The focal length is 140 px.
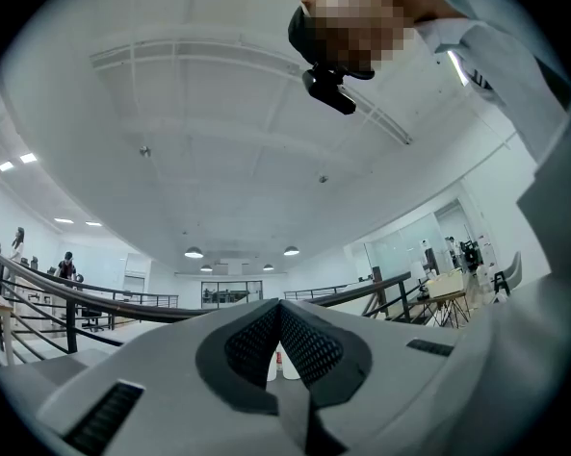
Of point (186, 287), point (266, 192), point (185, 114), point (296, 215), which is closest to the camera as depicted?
point (185, 114)

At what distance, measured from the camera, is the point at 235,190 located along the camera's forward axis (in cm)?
341.1

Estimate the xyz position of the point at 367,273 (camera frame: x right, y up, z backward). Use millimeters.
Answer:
(3060, -1719, -4913)

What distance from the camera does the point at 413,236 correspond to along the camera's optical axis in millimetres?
3749

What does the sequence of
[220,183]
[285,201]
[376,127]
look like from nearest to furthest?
[376,127] < [220,183] < [285,201]

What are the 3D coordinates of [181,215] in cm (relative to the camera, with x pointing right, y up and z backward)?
(-325.7, 37.3, -397.6)

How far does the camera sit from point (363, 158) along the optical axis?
2916 mm

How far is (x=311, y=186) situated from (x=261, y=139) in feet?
6.013

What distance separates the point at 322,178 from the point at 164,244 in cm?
530.1

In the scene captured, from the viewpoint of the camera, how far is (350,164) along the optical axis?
298.3 centimetres

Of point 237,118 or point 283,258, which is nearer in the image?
point 237,118

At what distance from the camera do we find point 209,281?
6195mm

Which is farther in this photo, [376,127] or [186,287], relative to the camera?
[186,287]

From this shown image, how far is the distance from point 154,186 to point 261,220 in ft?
10.825

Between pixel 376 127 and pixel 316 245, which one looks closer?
pixel 376 127

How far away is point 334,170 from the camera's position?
10.521ft

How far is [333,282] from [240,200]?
4.053 metres

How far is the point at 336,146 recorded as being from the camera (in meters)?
2.624

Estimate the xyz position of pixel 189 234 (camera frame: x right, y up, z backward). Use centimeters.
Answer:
(-358.4, -24.0, -483.1)

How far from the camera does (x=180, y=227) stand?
175.20 inches

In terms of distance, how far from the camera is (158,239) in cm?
374.3

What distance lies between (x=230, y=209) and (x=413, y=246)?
19.021ft

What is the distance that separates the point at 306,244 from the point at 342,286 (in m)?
1.996
